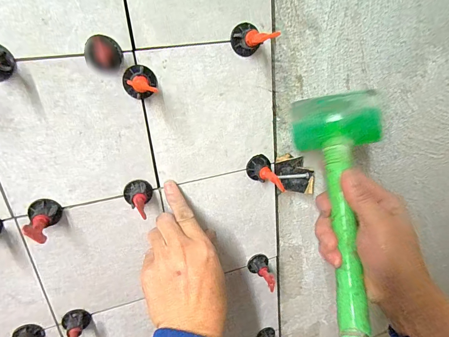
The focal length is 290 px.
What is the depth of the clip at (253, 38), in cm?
29.6
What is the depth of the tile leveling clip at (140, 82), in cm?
28.8
